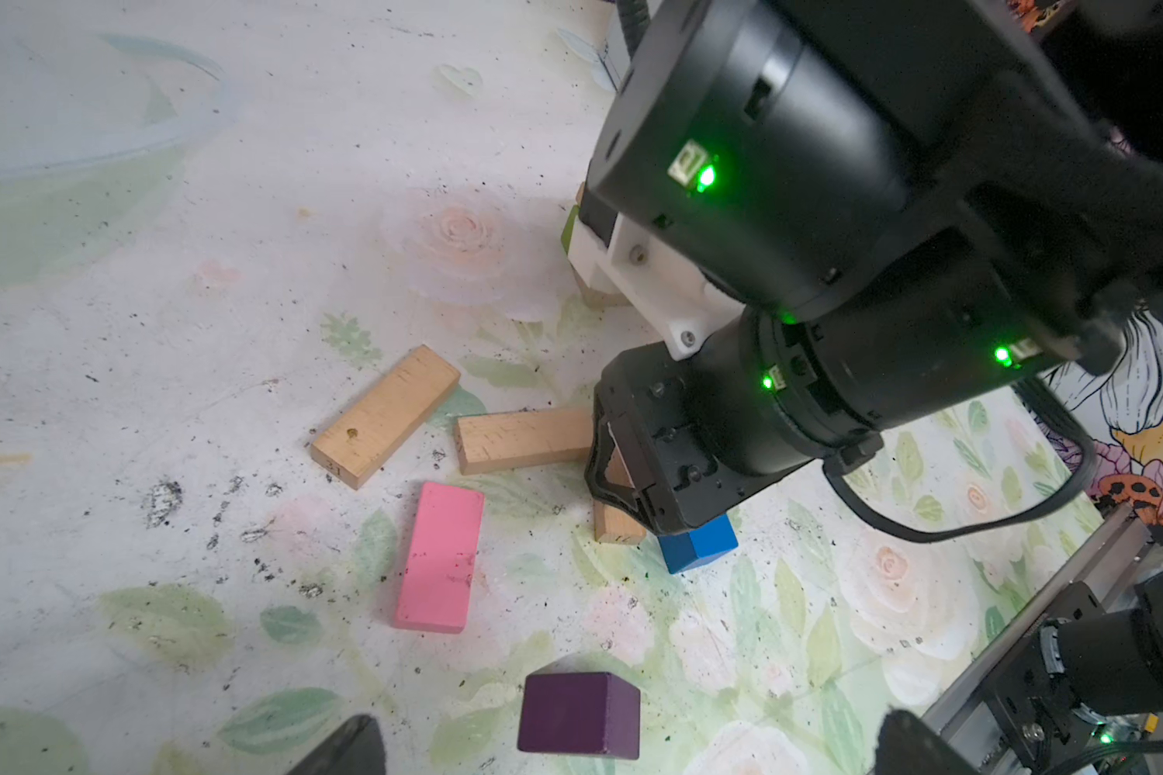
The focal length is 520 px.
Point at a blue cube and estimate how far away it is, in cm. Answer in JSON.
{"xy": [696, 548], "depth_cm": 27.5}
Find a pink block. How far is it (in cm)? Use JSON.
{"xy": [448, 521], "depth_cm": 24.0}
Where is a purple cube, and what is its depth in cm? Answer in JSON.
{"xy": [583, 709], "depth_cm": 22.2}
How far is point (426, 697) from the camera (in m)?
0.219
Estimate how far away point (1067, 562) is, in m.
0.484
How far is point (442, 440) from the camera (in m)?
0.273
